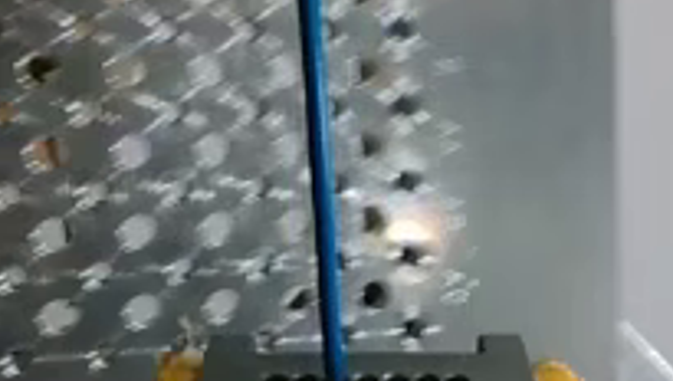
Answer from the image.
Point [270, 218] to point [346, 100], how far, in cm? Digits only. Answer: 3.6
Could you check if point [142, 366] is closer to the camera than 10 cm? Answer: nope
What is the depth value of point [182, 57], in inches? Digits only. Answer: 9.7
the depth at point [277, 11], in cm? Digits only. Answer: 25.1
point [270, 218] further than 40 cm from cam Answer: nope
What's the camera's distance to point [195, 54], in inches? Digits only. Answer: 9.7
